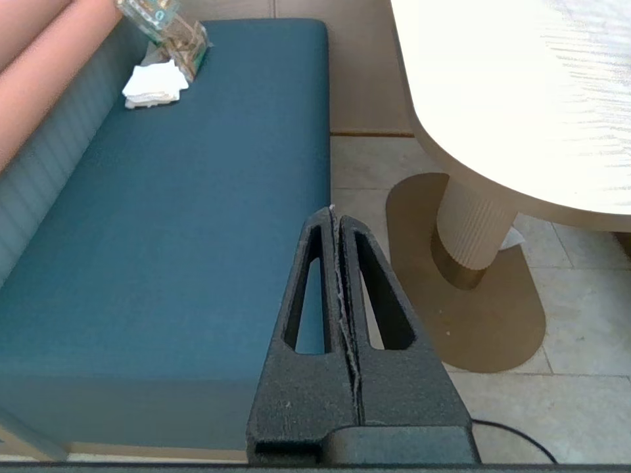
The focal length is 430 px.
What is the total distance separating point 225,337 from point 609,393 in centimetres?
100.5

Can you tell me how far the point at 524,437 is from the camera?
3.247ft

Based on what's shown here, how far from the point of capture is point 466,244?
109.9 centimetres

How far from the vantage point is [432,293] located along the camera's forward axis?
1.21m

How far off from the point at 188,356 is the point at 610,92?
23.02 inches

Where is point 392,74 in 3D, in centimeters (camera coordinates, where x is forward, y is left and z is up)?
(155.5, -27.2, 58.0)

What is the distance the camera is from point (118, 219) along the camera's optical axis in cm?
72.4

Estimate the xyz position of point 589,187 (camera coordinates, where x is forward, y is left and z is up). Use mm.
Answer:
(365, -227, 40)

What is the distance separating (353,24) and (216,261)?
111.1 cm

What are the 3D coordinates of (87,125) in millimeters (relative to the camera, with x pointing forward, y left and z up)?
(891, 488, 239)

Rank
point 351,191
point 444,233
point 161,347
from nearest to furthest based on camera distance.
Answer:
point 161,347 < point 444,233 < point 351,191

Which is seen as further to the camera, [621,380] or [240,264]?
[621,380]

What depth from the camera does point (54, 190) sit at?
772 millimetres

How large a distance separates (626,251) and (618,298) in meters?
0.21

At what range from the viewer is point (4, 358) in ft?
1.80

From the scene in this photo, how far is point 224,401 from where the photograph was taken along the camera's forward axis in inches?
23.04

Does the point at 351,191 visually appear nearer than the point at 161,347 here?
No

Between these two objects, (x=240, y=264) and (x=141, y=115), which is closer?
(x=240, y=264)

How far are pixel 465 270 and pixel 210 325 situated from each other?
0.80 m

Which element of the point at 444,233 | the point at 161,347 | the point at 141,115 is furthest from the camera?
the point at 444,233

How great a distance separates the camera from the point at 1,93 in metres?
0.60

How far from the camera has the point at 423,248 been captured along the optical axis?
1322 mm

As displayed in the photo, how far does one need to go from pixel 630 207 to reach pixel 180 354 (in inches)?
19.95
